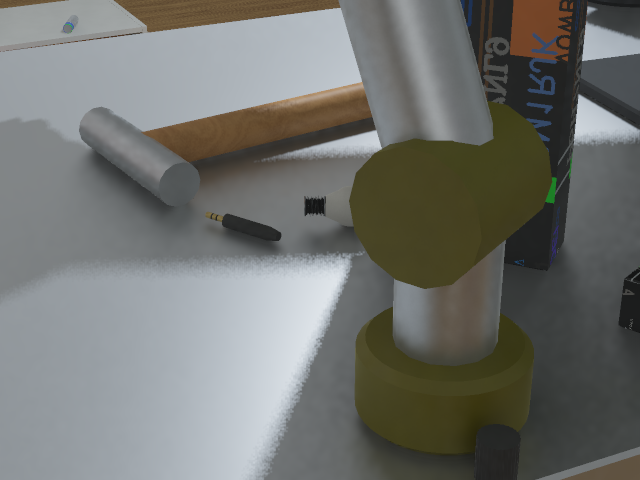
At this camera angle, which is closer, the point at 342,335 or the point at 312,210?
the point at 342,335

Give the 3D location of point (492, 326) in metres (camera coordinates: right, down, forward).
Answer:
(0.068, 0.034, 0.472)

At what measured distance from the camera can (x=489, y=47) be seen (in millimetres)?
576

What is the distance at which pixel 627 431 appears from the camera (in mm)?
490

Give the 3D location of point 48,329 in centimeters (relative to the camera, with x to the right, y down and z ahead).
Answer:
(-12.8, 4.2, 56.3)

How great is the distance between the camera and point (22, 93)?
0.859 m

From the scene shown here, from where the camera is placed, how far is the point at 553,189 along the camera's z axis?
23.37 inches

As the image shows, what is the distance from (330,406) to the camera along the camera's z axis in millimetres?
506

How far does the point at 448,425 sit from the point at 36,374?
18.8 centimetres

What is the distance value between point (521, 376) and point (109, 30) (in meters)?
1.971

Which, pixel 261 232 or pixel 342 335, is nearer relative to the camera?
pixel 342 335

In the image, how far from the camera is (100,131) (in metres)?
0.734

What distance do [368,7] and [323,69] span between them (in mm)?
485

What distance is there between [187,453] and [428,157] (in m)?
0.156

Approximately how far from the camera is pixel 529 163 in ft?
1.481

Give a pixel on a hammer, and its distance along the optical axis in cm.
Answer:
(212, 137), 73.5 cm

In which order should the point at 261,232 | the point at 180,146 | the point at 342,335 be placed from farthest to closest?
the point at 180,146 > the point at 261,232 > the point at 342,335

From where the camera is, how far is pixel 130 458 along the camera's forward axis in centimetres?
47.4
